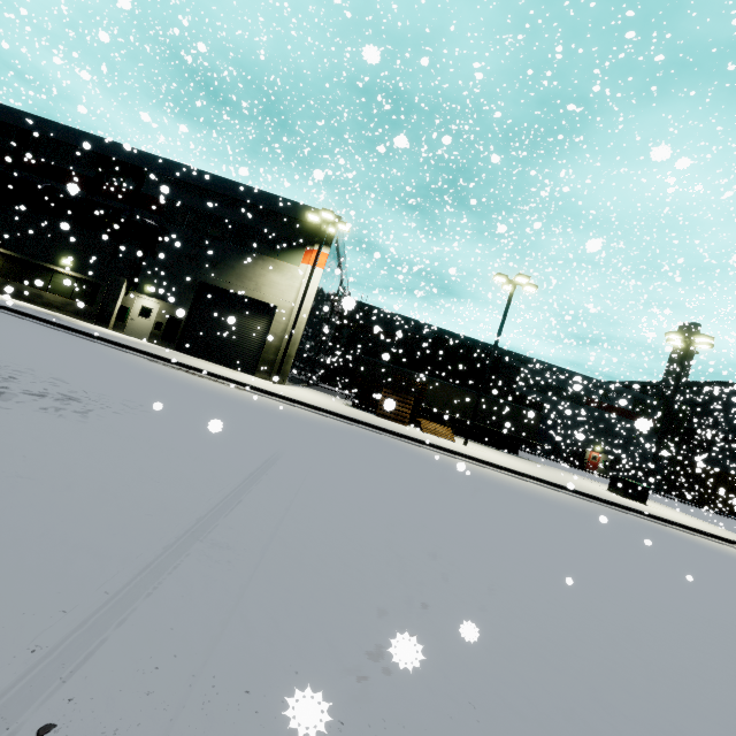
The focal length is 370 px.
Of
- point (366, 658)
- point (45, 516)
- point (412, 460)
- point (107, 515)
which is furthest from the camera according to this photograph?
point (412, 460)

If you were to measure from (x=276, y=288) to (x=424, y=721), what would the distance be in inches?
881

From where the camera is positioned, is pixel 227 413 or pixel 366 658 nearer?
pixel 366 658

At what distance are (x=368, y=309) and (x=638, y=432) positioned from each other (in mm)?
34714

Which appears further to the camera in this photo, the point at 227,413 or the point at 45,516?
the point at 227,413

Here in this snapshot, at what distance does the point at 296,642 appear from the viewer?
2520mm

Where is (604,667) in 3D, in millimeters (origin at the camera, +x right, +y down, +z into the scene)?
(2200, 2789, 3426)

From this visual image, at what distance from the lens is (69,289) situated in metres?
22.4

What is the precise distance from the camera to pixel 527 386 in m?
45.2

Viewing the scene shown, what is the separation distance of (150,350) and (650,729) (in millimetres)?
19035

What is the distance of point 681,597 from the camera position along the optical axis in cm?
640

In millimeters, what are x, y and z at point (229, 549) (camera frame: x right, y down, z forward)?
(-1269, 1659, 3371)

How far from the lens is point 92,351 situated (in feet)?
42.0

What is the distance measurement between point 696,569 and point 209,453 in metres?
11.6

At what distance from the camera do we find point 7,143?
22453 millimetres

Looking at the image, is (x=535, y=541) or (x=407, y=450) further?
(x=407, y=450)

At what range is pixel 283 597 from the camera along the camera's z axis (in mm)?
2932

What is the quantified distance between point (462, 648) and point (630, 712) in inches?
53.3

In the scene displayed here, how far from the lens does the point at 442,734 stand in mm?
2164

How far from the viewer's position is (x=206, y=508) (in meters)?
4.00

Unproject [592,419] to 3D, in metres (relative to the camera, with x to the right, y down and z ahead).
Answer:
(27.45, 6.25, 44.94)

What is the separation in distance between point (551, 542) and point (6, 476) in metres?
8.29

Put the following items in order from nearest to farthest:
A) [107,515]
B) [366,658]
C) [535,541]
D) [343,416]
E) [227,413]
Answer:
[366,658], [107,515], [535,541], [227,413], [343,416]
